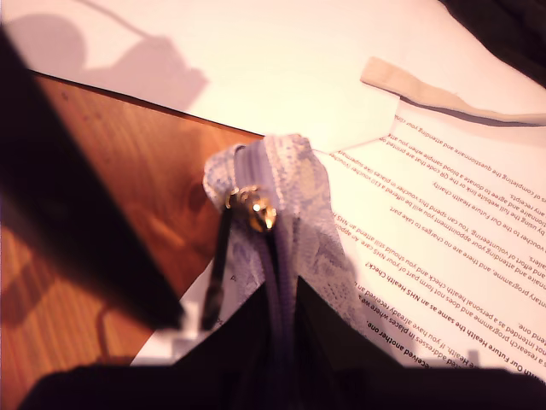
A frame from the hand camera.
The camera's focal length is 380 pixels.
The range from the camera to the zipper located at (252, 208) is 116 millimetres.
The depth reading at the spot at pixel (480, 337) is 187 millimetres.
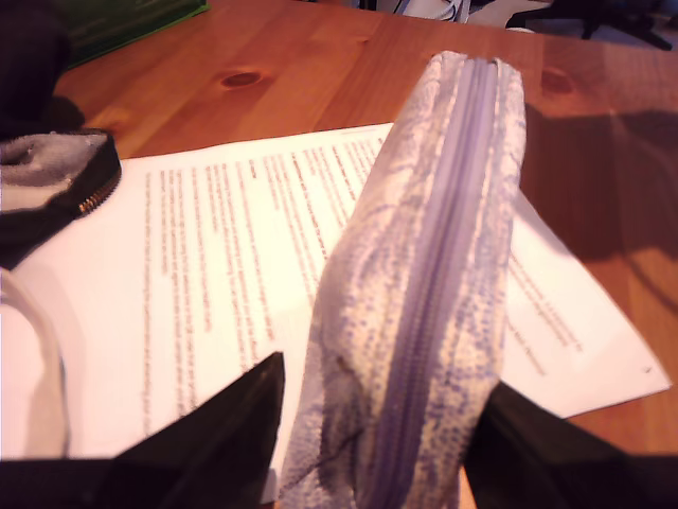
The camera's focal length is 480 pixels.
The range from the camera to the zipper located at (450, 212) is 114 millimetres.
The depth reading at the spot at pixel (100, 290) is 220 millimetres.
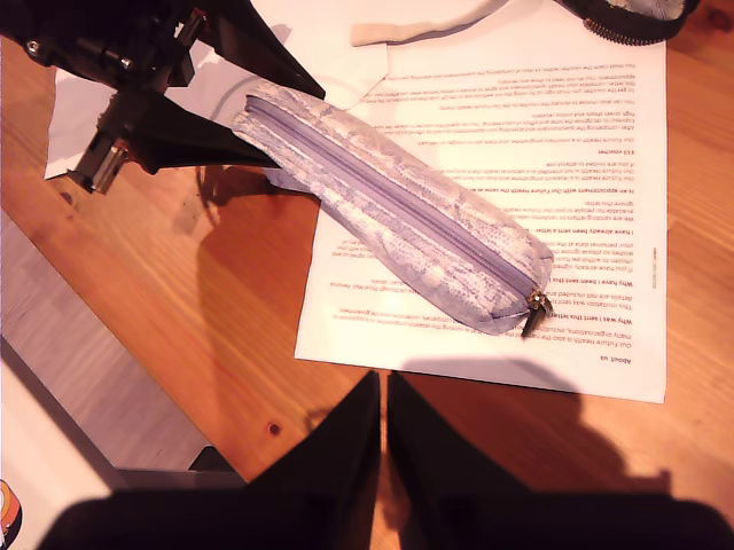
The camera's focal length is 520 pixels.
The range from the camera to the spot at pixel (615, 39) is 326 millimetres.
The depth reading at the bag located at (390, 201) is 284 millimetres.
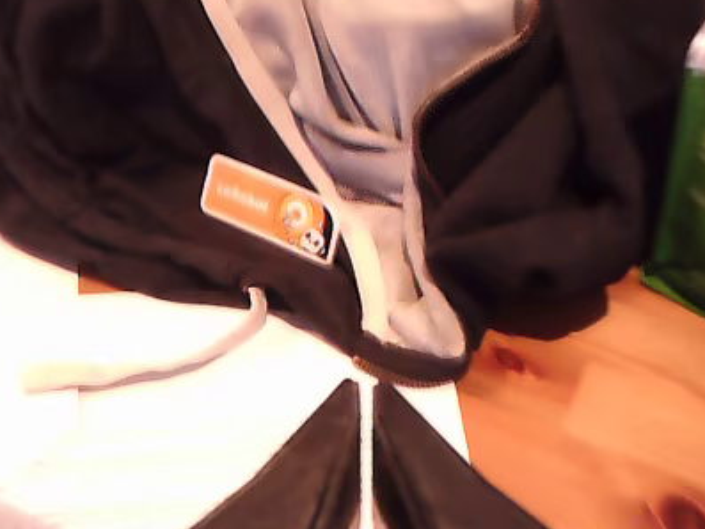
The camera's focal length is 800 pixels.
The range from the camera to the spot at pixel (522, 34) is 408 millimetres.
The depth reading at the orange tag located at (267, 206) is 464 millimetres.
